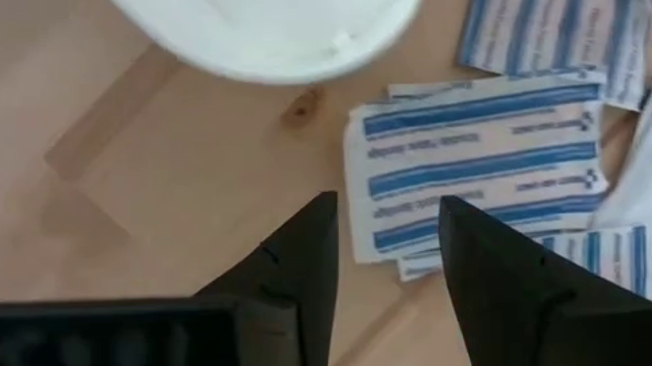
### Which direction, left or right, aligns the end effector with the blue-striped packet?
right

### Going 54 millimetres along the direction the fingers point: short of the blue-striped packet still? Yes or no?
no

